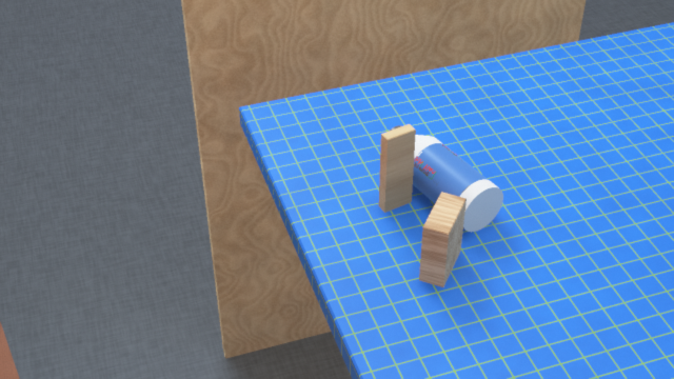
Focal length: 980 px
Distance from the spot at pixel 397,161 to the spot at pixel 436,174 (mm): 46
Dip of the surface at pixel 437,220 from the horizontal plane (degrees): 0
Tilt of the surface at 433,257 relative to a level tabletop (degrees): 90
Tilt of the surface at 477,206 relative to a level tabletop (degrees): 90
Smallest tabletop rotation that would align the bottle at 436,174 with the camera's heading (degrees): 35
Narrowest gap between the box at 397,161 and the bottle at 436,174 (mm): 5
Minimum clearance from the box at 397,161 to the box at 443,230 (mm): 69
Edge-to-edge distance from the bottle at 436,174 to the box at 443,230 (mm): 17
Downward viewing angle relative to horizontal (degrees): 41
